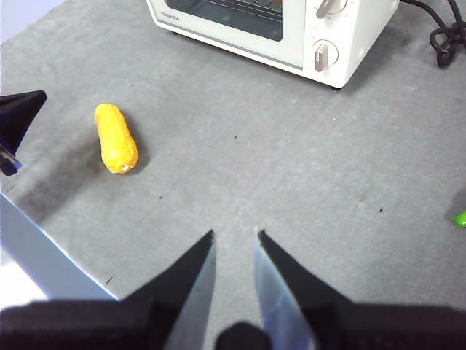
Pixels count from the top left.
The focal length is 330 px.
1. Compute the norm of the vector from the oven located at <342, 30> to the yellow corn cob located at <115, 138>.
32cm
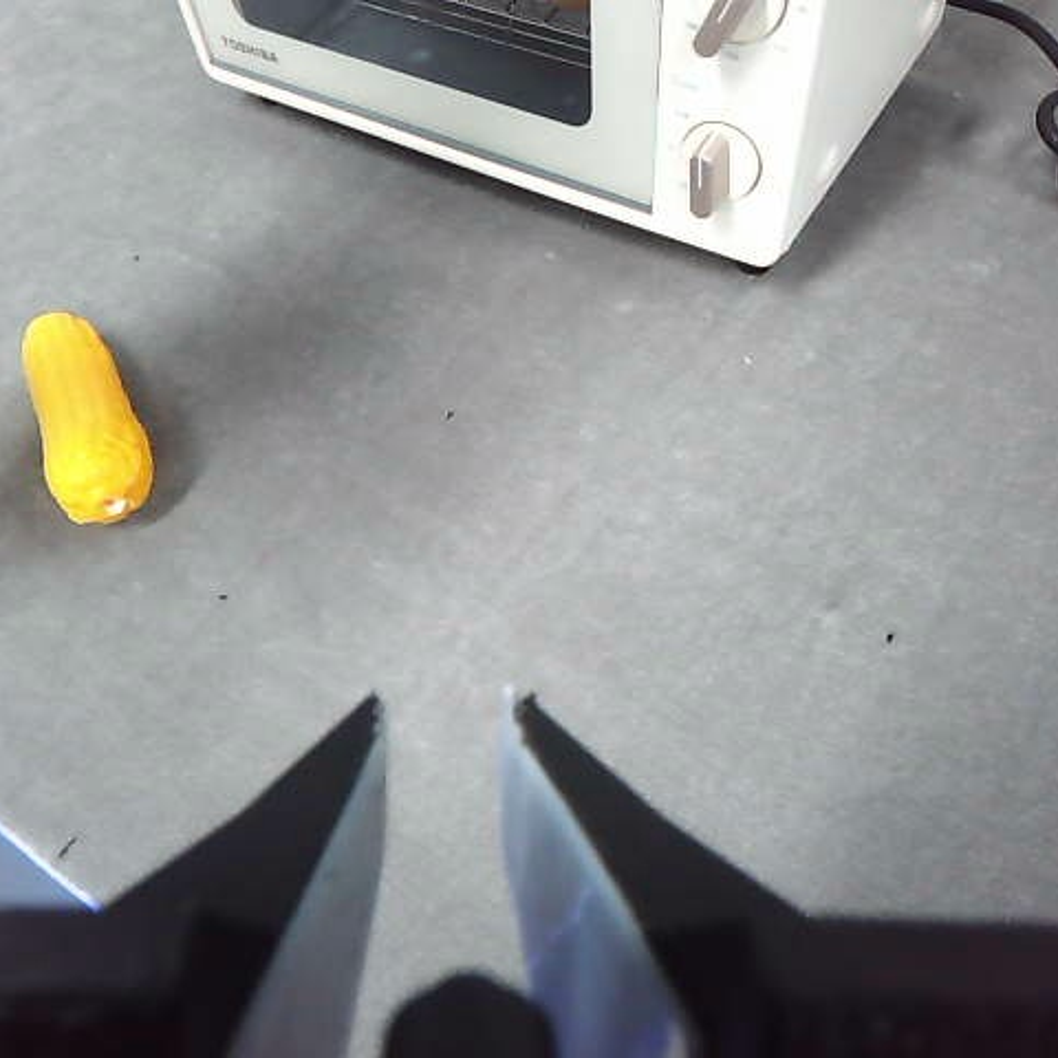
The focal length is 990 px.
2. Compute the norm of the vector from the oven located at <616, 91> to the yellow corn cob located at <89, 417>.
27cm
